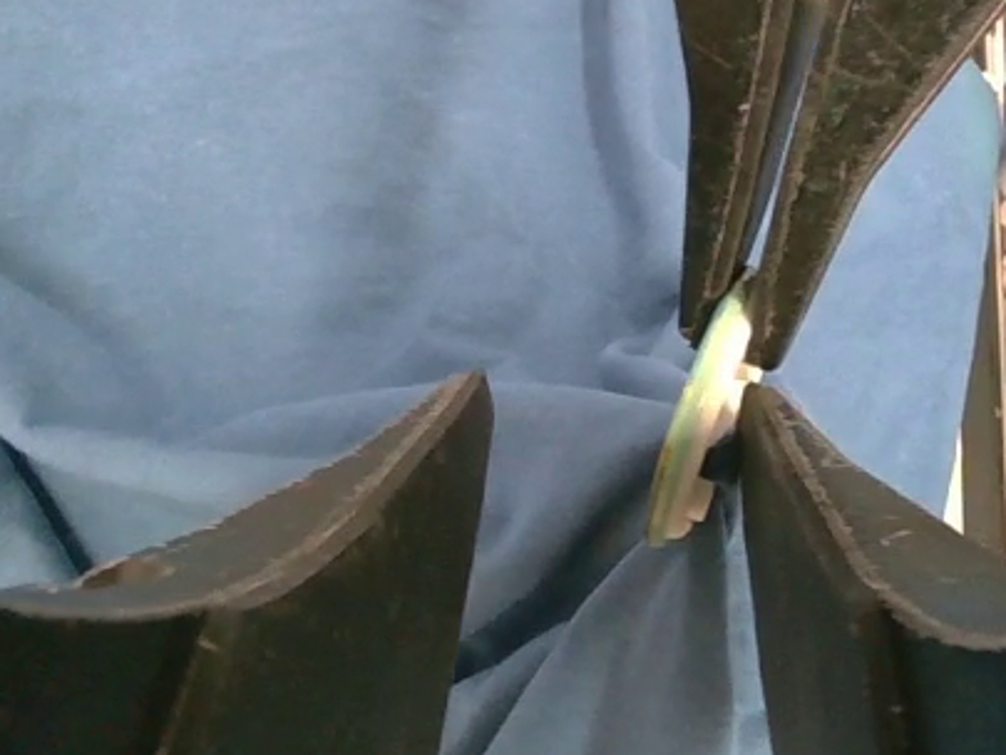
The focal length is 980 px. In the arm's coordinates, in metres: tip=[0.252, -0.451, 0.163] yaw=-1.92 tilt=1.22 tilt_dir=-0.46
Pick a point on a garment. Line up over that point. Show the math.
Garment: pixel (237, 157)
Spot straight below the gripper: (555, 443)
Offset right in the picture ≈ -0.078 m
Offset up in the picture ≈ 0.093 m
Picture right, in the arm's axes = (cos(yaw), sin(yaw)) = (cos(-1.92), sin(-1.92)) = (-0.342, -0.940)
Picture up, in the arm's axes = (-sin(yaw), cos(yaw)) = (0.940, -0.342)
Move = offset right × picture right + offset up × picture up = -0.078 × (-0.342, -0.940) + 0.093 × (0.940, -0.342) = (0.114, 0.042) m
New position = tip + move = (0.252, -0.451) + (0.114, 0.042) = (0.366, -0.409) m
Distance to move = √(0.114² + 0.042²) = 0.121 m
Lined up before the move (within 0.02 m)? 0.121 ≥ 0.02, so no
